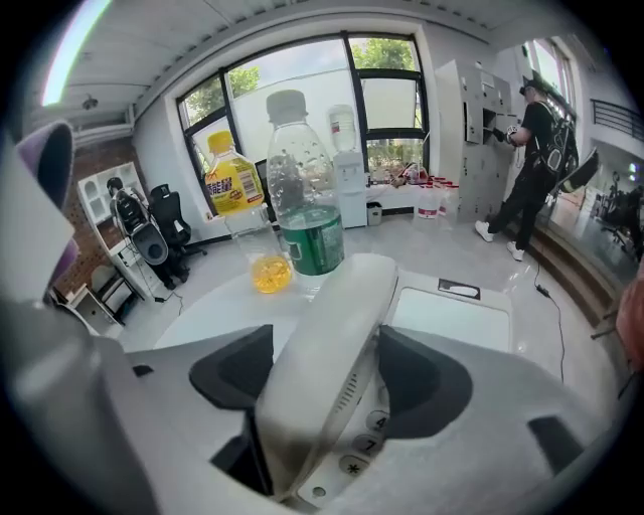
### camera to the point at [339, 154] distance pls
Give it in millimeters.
1363 mm, roughly.

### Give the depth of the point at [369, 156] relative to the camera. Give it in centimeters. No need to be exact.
Approximately 183 cm.

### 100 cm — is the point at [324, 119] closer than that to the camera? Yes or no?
No.

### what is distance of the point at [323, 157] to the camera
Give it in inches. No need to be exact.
Looks like 5 in.

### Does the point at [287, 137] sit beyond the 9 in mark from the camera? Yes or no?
No.

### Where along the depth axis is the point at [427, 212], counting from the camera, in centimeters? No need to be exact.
Roughly 137 cm.

